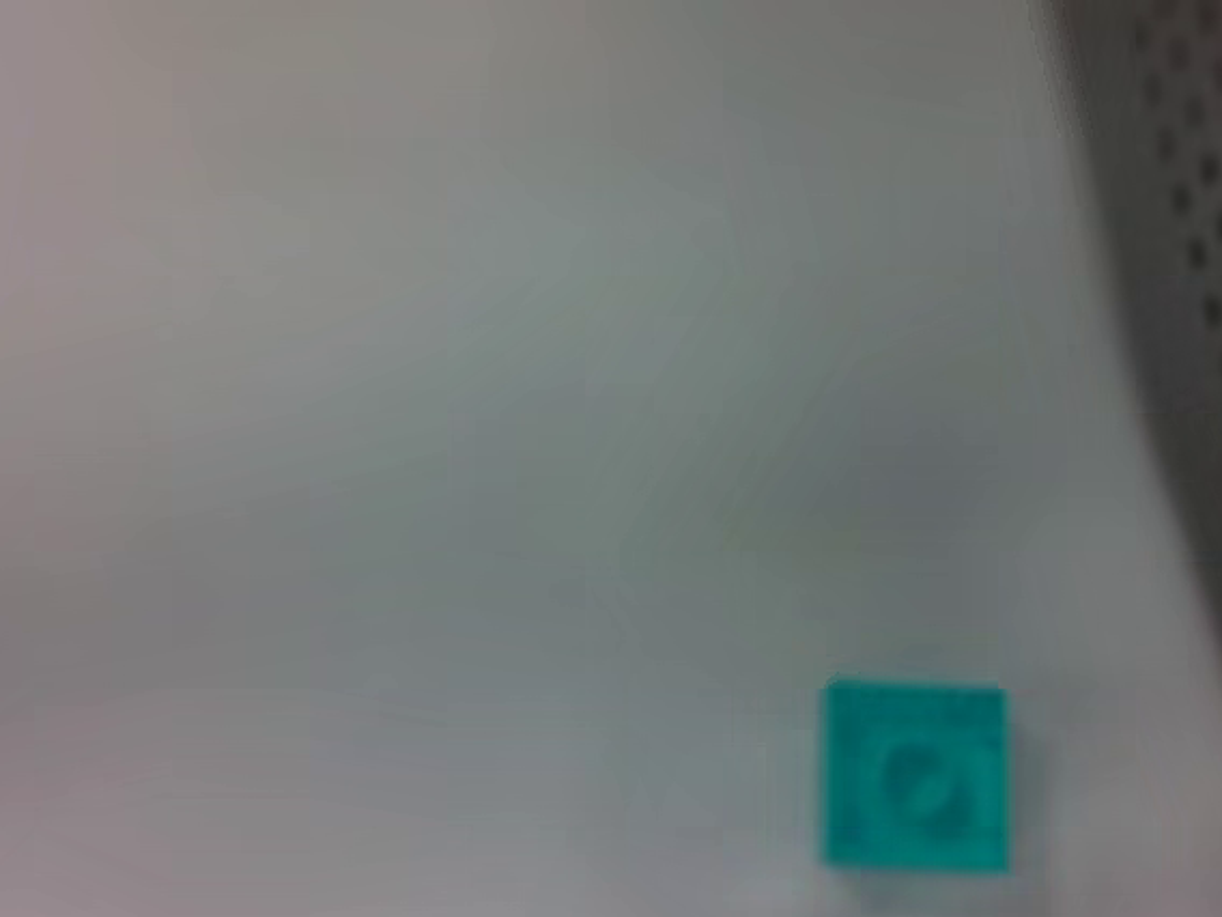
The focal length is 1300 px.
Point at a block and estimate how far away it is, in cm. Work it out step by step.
Location: (917, 754)
Opposite edges: (916, 685), (916, 870)
Size in pixels = 870 - 685 = 185 px
Physical size ≈ 3.3 cm
Distance = focal length × physical size / size in pixels = 1300 × 3.3 / 185 = 23.2 cm
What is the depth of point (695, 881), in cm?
23.9
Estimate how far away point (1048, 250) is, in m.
0.268
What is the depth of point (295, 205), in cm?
27.0
